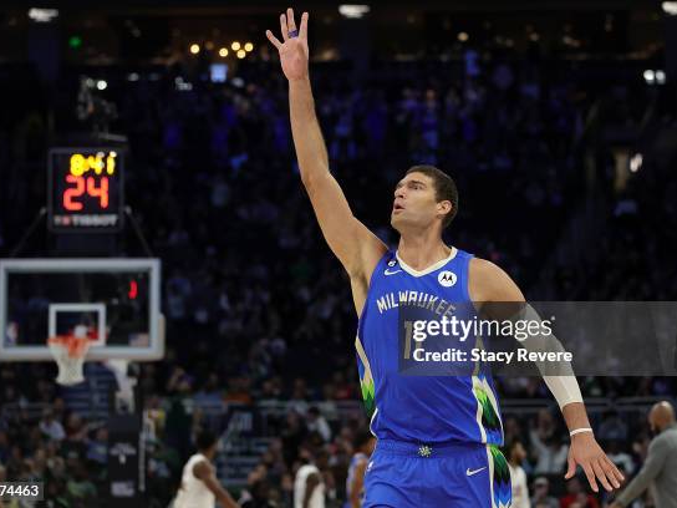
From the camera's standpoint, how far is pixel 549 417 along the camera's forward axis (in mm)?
20203

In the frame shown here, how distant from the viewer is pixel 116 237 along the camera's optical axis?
1761 cm

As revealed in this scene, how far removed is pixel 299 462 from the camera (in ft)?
60.4

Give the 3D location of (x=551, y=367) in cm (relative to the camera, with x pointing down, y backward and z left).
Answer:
(47, -640, -88)

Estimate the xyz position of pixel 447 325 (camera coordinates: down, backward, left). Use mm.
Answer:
(299, -6495, -455)

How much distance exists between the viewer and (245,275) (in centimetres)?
2810

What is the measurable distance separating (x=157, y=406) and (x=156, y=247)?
8126 mm

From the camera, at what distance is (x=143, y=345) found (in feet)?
54.4

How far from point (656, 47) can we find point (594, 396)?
52.3 ft

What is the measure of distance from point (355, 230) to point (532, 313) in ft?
2.75

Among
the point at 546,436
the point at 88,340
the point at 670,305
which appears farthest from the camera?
the point at 546,436

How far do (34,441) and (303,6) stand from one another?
14231 millimetres

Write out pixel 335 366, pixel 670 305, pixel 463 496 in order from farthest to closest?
pixel 335 366, pixel 670 305, pixel 463 496

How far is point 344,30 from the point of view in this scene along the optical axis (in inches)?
1356

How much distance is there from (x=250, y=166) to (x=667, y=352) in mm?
21345

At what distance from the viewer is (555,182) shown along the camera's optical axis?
29.9 metres

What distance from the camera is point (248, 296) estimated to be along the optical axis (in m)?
27.4

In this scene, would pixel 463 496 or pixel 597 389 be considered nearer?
pixel 463 496

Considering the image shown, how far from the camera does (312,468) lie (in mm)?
15343

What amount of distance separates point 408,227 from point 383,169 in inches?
916

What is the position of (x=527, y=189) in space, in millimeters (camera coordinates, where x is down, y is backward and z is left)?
(-1224, -29693, -3600)

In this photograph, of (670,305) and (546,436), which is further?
(546,436)
